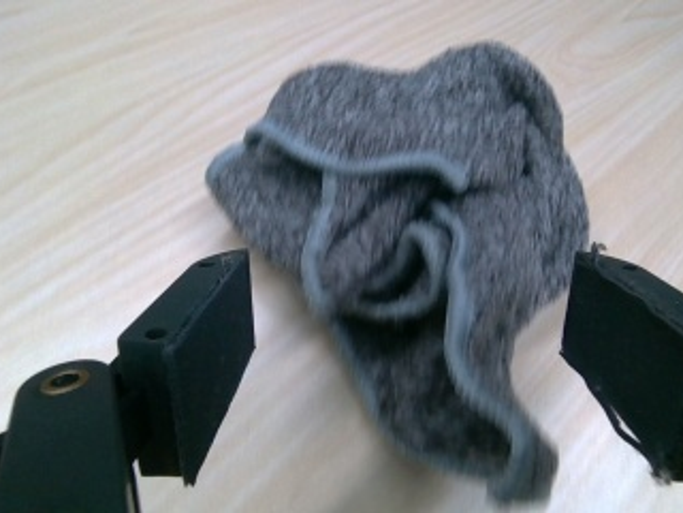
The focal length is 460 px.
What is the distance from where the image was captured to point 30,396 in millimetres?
64

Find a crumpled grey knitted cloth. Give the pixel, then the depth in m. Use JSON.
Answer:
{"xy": [419, 201], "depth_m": 0.140}

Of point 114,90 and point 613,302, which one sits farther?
point 114,90

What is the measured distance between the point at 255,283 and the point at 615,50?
10.96 inches

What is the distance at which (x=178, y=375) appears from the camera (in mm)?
69

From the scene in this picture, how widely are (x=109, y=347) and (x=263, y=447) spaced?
0.217 ft

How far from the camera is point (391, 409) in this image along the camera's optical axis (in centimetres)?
14.9

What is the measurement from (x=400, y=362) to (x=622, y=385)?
0.078 m

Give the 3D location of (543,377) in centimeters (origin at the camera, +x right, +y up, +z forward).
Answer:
(7.4, -4.4, 16.6)

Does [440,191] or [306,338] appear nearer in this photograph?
[440,191]

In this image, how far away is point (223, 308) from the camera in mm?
87

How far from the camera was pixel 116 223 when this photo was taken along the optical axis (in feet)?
0.650

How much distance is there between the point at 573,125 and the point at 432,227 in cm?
16.2

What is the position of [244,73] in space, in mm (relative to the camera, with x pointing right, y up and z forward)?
(-53, 100, 258)

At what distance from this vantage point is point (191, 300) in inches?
3.18

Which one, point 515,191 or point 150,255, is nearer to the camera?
point 515,191

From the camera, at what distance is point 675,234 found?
0.205m

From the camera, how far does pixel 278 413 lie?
0.157 metres
